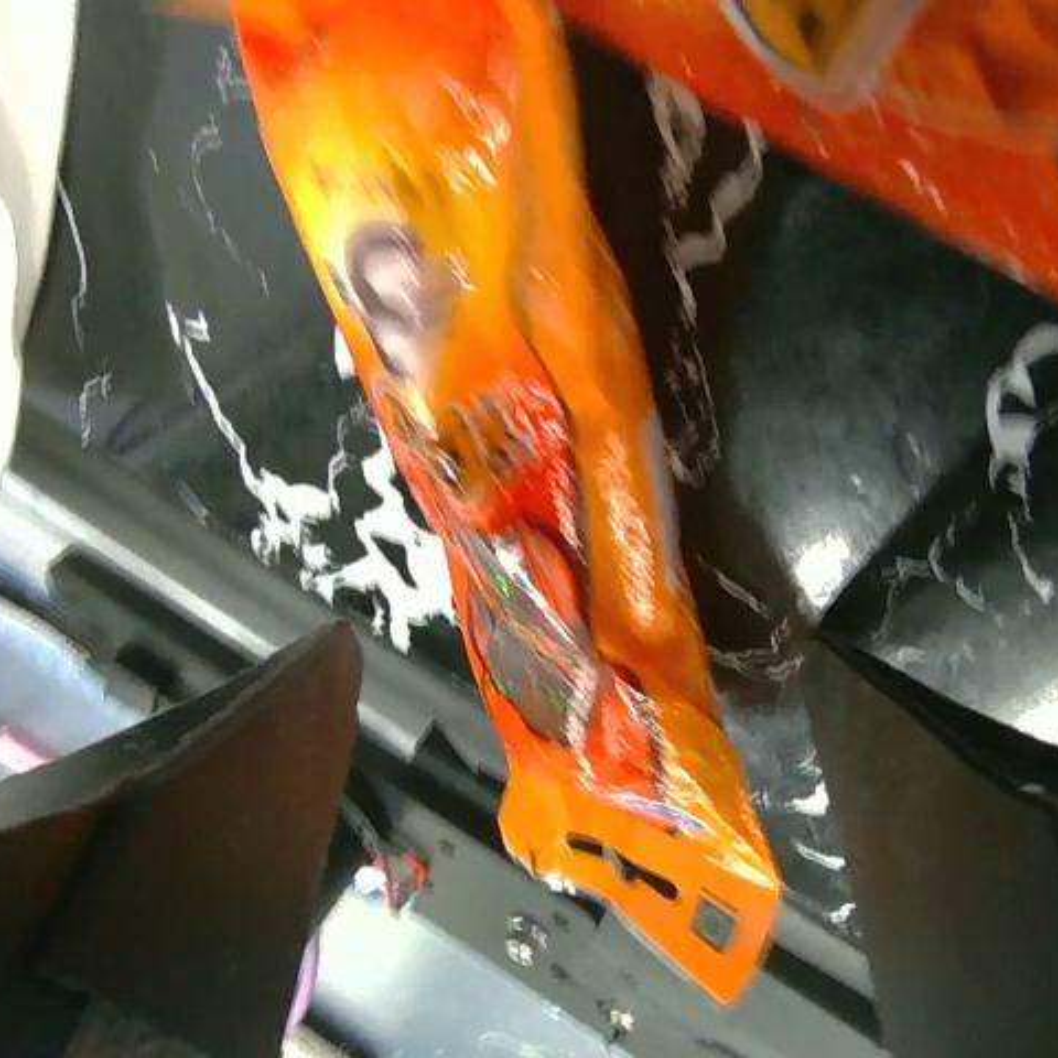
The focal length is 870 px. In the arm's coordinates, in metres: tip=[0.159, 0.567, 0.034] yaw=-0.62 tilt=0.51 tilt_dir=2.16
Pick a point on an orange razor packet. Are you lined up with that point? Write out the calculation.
Orange razor packet: pixel (415, 120)
Spot straight below the gripper: (573, 650)
Offset right in the picture ≈ -0.009 m
Offset up in the picture ≈ 0.087 m
Picture right, in the arm's axes = (cos(yaw), sin(yaw)) = (cos(-0.62), sin(-0.62)) = (0.814, -0.581)
Picture up, in the arm's axes = (-sin(yaw), cos(yaw)) = (0.581, 0.814)
Move = offset right × picture right + offset up × picture up = -0.009 × (0.814, -0.581) + 0.087 × (0.581, 0.814) = (0.043, 0.076) m
New position = tip + move = (0.159, 0.567) + (0.043, 0.076) = (0.202, 0.643) m
Length of the move = √(0.043² + 0.076²) = 0.087 m
Lined up (within 0.02 m)? 0.087 ≥ 0.02, so no
